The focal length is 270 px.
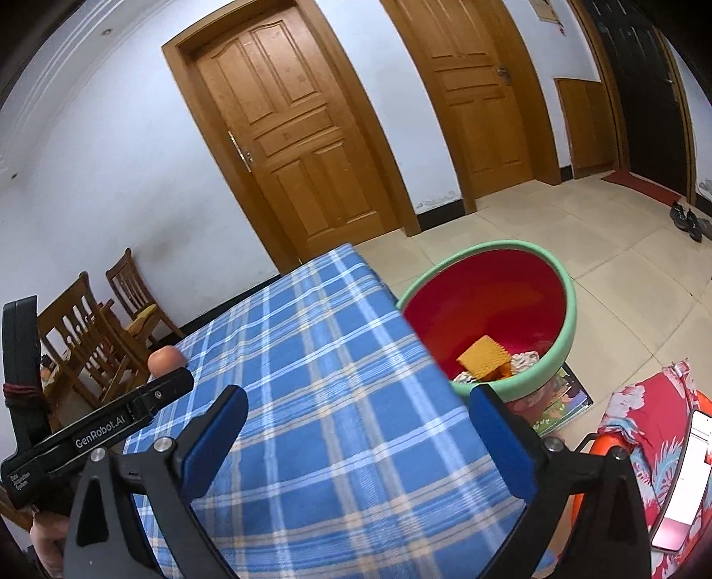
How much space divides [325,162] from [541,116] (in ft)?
5.549

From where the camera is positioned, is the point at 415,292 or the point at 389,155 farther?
the point at 389,155

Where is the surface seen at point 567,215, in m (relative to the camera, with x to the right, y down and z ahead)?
(1.302, -0.580, 1.248)

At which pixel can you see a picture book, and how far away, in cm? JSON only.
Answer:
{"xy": [565, 401], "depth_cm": 37.3}

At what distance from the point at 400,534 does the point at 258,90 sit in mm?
2073

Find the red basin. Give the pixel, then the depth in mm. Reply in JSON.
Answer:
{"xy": [490, 285], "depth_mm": 408}

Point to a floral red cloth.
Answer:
(641, 428)

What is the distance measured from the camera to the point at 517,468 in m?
0.064

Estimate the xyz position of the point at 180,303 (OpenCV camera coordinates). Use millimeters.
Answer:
(-1379, -44, 1813)

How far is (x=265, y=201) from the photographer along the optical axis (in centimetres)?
172.1

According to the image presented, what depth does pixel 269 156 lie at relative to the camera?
61.86 inches

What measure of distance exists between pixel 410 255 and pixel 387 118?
85.3 centimetres

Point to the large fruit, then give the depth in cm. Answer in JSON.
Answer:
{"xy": [165, 356], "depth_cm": 40.4}

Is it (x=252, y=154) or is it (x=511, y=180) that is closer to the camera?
(x=252, y=154)

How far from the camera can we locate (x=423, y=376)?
9.37 inches

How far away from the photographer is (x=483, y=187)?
1.809 m

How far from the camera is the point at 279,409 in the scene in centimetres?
27.6

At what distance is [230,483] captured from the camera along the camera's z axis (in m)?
0.216

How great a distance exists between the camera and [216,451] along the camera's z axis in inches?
3.08

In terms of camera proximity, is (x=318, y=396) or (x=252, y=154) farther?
(x=252, y=154)

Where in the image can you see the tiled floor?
(601, 250)

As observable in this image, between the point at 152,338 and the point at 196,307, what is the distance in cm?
54.8
